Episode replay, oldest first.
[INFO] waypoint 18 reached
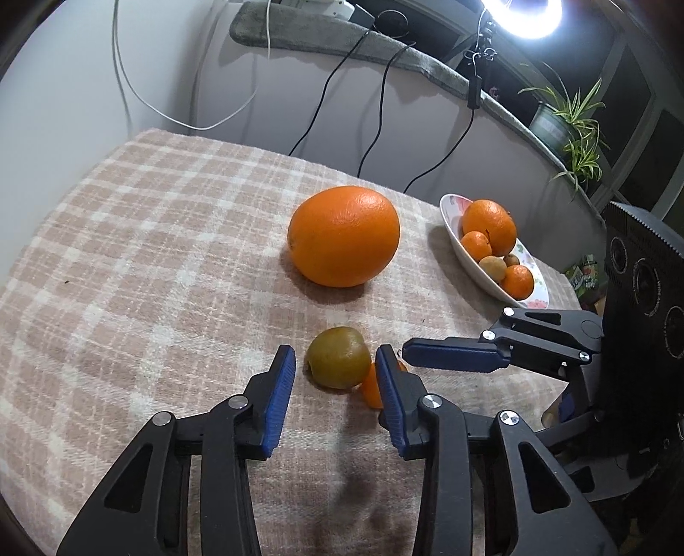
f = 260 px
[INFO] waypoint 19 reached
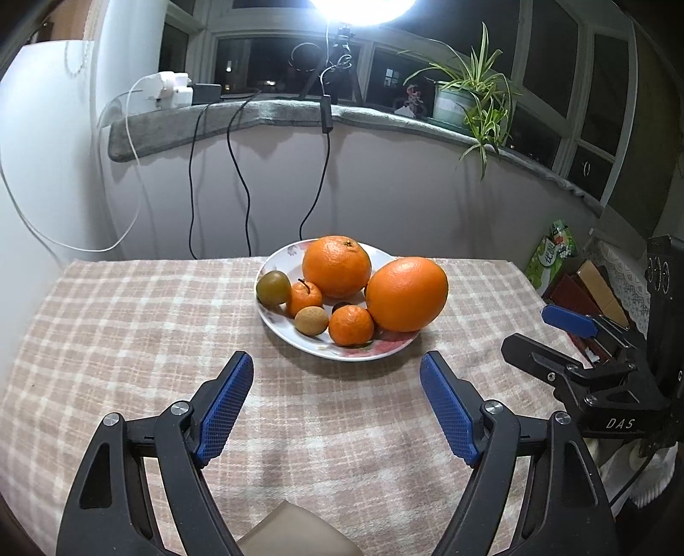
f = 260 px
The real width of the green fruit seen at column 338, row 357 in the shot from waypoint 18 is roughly 3.3 cm.
